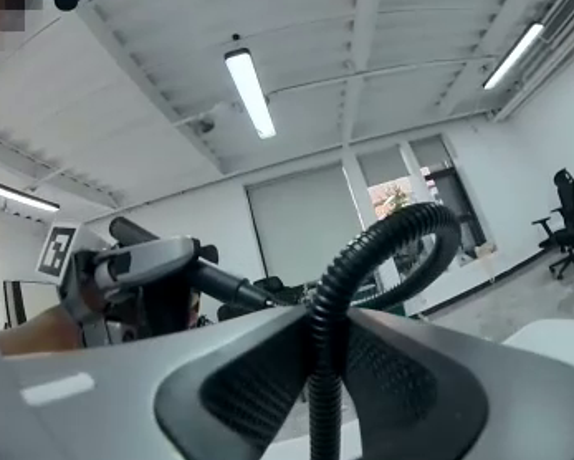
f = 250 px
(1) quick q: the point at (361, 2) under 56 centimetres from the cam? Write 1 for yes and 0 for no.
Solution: 0
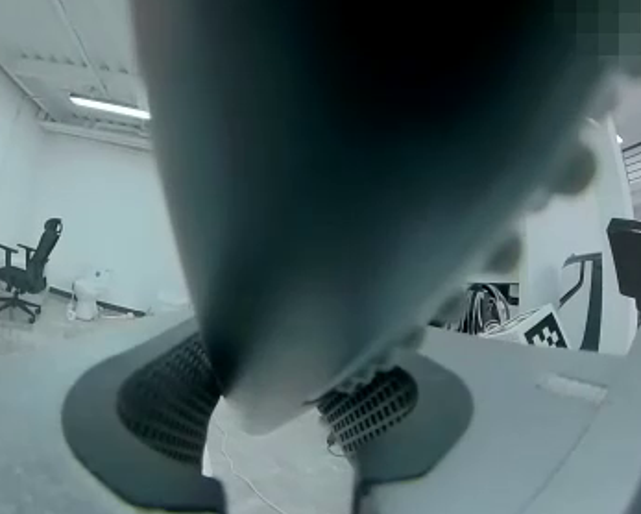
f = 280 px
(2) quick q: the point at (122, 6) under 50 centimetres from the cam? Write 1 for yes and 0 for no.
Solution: 0
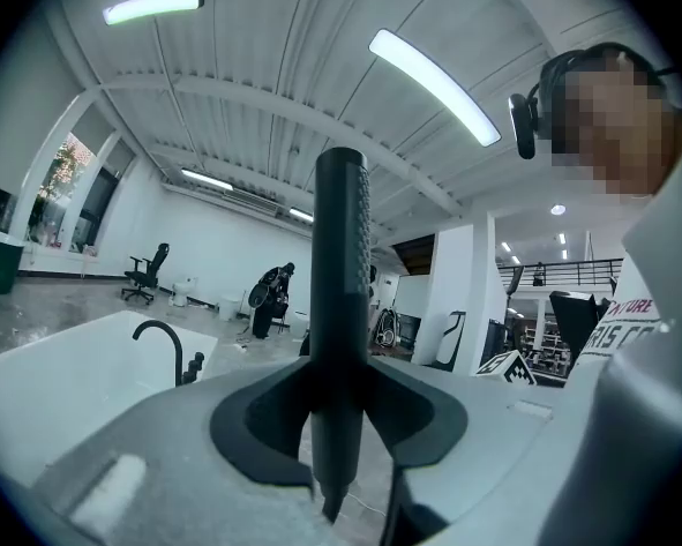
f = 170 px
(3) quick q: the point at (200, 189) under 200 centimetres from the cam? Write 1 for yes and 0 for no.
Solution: 0
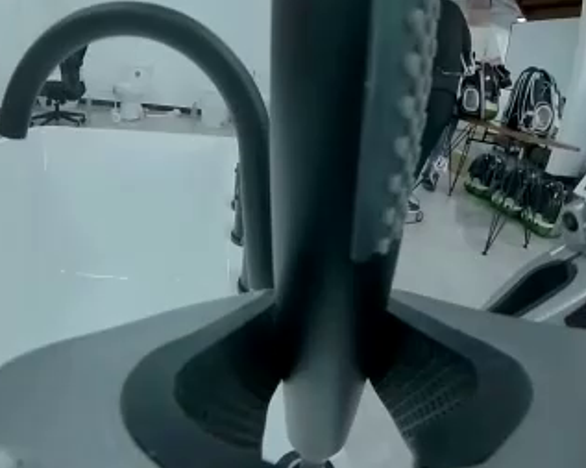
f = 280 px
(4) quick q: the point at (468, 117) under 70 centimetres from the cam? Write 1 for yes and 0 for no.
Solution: 0
